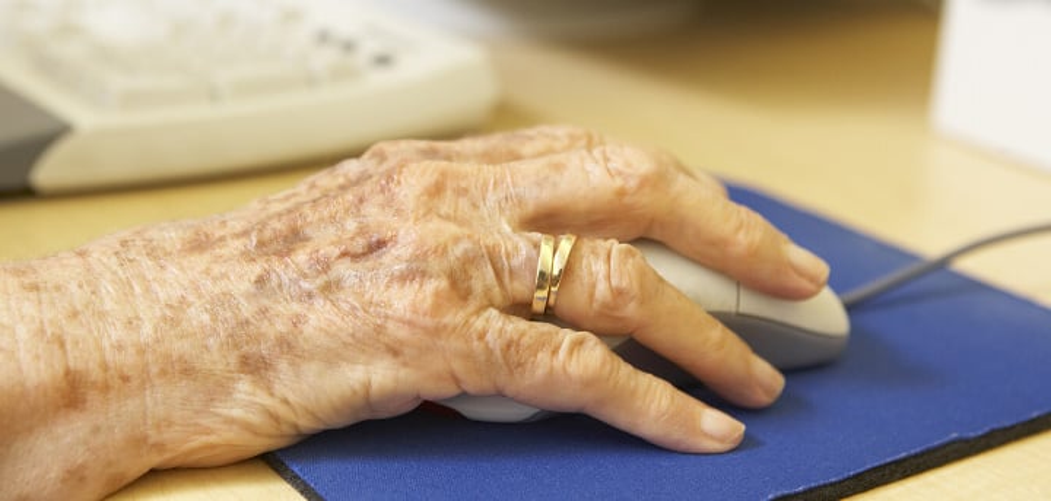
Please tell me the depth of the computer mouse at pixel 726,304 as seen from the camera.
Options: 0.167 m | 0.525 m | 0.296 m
0.525 m
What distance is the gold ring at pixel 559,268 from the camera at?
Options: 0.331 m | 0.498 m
0.498 m
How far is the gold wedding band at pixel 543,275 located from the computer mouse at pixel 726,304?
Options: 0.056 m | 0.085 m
0.056 m
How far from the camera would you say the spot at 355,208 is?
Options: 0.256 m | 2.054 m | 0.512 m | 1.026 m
0.512 m
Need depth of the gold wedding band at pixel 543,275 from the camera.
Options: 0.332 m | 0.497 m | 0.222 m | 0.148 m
0.497 m
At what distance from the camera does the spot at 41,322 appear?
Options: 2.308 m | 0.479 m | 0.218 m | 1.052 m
0.479 m
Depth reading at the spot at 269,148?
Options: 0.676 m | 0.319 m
0.676 m
